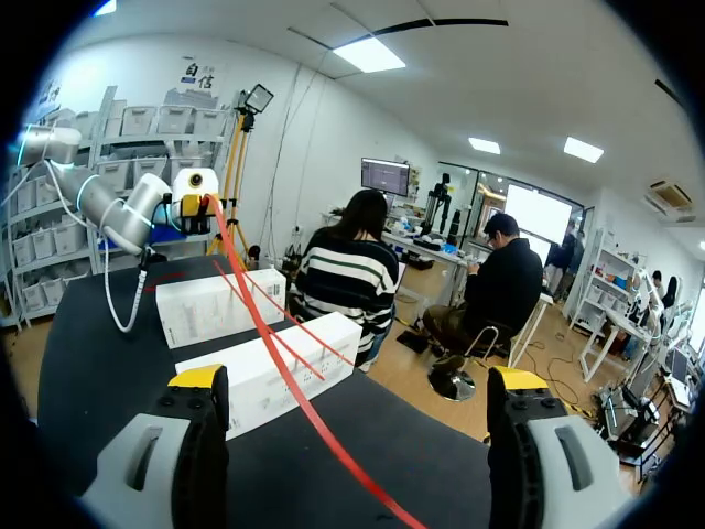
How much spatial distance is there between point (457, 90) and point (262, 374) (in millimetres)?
3290

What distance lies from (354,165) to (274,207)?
1.48 metres

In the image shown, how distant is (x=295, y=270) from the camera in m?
2.68

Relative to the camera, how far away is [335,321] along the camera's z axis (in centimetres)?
36.9

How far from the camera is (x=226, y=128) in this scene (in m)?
1.46

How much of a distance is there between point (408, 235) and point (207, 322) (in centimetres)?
179.4

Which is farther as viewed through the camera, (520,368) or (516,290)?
(520,368)

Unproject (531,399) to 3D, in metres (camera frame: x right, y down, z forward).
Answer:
(0.060, 0.045, 0.055)

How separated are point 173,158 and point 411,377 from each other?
235.6 cm

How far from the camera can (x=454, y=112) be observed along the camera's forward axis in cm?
274.7

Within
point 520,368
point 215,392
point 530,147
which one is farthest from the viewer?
point 530,147

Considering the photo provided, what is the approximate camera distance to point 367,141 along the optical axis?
10.965 feet

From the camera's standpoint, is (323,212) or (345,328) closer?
(345,328)

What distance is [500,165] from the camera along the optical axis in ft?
13.87

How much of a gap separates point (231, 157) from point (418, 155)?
410.5 centimetres

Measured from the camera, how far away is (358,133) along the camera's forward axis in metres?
3.15

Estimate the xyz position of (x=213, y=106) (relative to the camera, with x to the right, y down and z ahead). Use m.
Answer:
(-1.233, -1.386, 1.306)

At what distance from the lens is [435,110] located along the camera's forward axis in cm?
290.7

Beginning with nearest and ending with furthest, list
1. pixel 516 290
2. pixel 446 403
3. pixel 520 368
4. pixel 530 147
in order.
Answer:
1. pixel 516 290
2. pixel 446 403
3. pixel 520 368
4. pixel 530 147

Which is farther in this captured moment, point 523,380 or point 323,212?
point 323,212

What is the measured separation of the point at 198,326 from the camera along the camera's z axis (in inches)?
14.03

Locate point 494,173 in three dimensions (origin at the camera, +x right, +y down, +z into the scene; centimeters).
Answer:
(312.9, -222.4, 437.2)

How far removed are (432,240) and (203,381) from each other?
1873 mm
